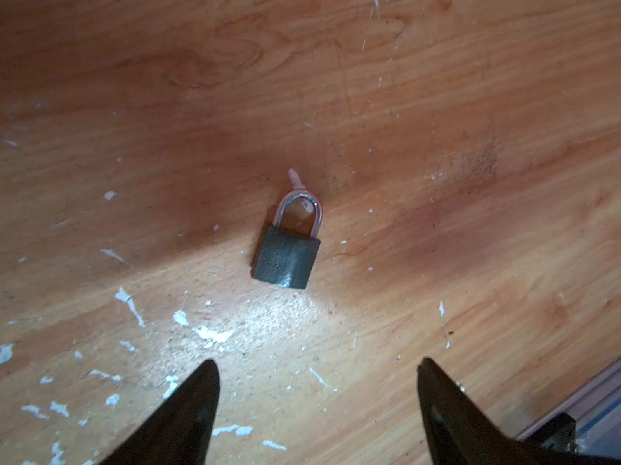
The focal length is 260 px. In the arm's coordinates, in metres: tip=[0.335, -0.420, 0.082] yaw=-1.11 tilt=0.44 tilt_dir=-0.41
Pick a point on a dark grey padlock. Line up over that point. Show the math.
Dark grey padlock: pixel (288, 255)
Spot straight below the gripper: (276, 294)
Offset right in the picture ≈ 0.005 m
Offset up in the picture ≈ 0.026 m
Picture right, in the arm's axes = (cos(yaw), sin(yaw)) = (cos(-1.11), sin(-1.11)) = (0.445, -0.896)
Picture up, in the arm's axes = (-sin(yaw), cos(yaw)) = (0.896, 0.445)
Move = offset right · picture right + offset up · picture up = 0.005 · (0.445, -0.896) + 0.026 · (0.896, 0.445) = (0.026, 0.007) m
Target = tip + move = (0.335, -0.420) + (0.026, 0.007) = (0.361, -0.413) m
Length of the move = √(0.026² + 0.007²) = 0.027 m
Lined up to begin with (within 0.02 m)? 0.027 ≥ 0.02, so no
